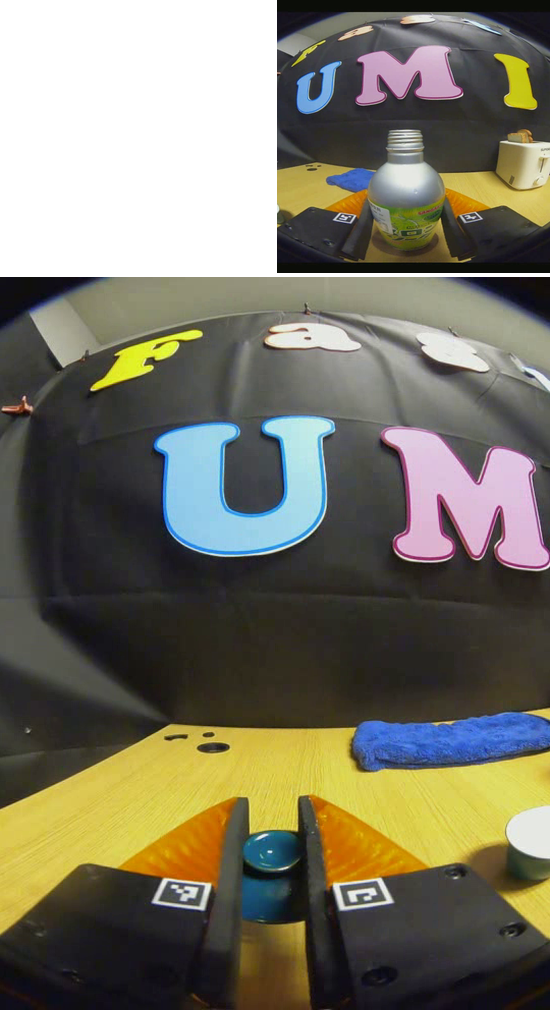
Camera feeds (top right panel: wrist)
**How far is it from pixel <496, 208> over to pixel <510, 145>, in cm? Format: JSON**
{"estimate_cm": 34.1}

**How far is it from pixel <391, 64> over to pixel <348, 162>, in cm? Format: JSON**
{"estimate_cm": 48.5}

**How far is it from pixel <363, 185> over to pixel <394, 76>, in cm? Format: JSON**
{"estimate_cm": 41.0}

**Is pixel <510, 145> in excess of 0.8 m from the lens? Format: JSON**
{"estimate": false}

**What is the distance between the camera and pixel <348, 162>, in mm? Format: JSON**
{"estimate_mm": 514}

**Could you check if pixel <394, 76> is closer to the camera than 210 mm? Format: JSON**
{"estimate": false}

